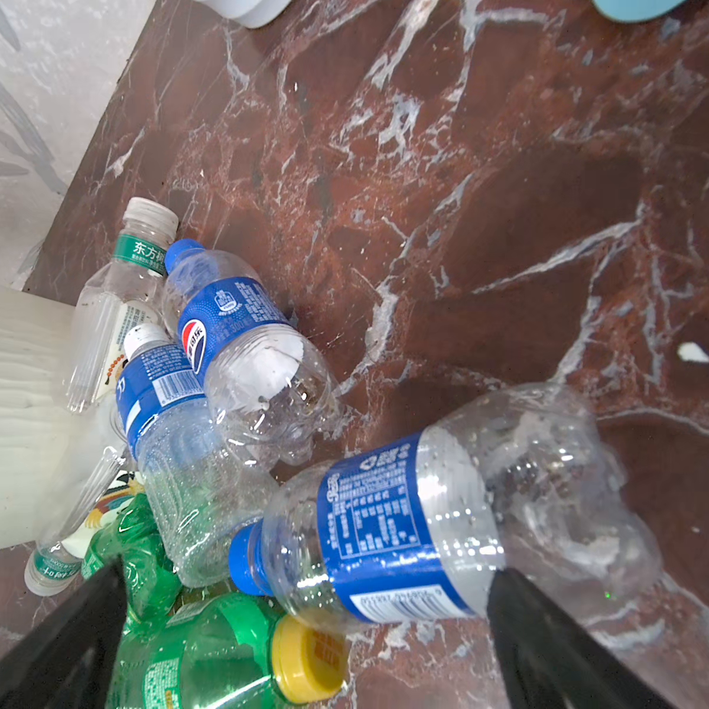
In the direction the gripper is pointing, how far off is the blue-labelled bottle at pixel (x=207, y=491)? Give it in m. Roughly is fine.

0.08

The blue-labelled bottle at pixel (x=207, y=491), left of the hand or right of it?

left

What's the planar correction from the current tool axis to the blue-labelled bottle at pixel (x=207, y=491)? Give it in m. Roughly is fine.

left by 0.04 and down by 0.05

